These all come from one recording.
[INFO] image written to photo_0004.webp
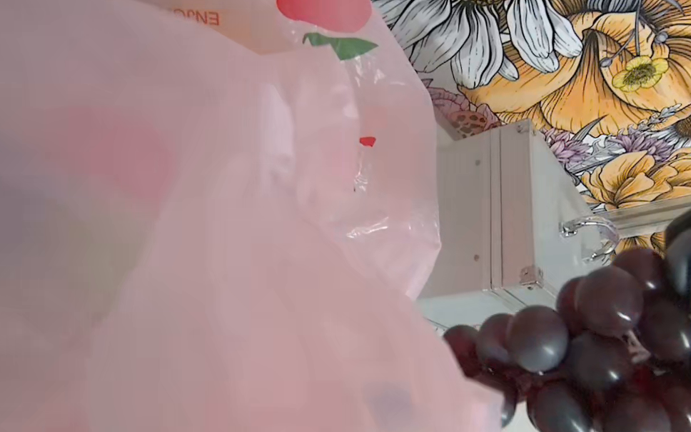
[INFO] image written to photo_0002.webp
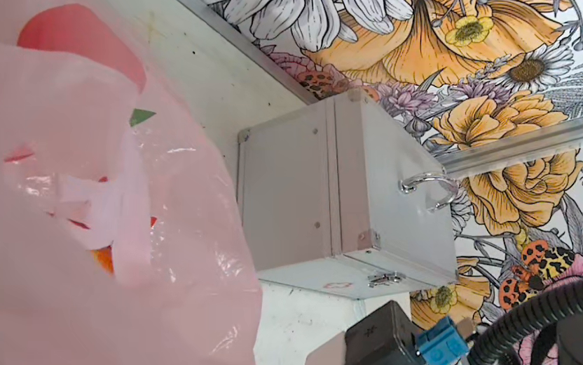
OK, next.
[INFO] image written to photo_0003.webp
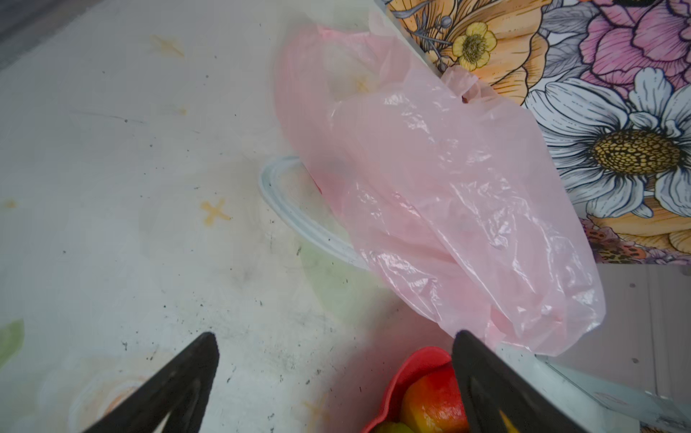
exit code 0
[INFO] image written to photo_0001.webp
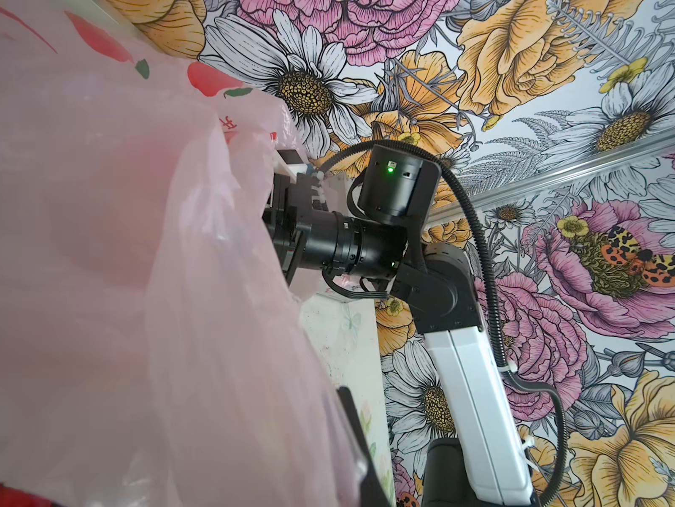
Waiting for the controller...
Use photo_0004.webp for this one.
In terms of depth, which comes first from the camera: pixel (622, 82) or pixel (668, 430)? Pixel (668, 430).
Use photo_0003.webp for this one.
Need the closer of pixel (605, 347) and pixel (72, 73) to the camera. Pixel (72, 73).
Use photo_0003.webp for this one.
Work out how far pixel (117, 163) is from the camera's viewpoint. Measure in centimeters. 17.7cm.
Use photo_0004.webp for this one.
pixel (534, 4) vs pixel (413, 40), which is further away Pixel (413, 40).
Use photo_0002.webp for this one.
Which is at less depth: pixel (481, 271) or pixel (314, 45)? Pixel (314, 45).
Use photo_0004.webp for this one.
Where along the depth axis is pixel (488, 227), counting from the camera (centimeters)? 43.2cm.
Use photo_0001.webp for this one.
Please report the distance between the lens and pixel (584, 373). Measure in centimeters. 66.2cm.
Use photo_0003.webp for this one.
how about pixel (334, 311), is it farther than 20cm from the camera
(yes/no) Yes.
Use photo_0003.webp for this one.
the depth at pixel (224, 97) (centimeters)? 22.0cm.
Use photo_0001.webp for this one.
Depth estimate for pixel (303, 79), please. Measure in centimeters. 49.8cm.
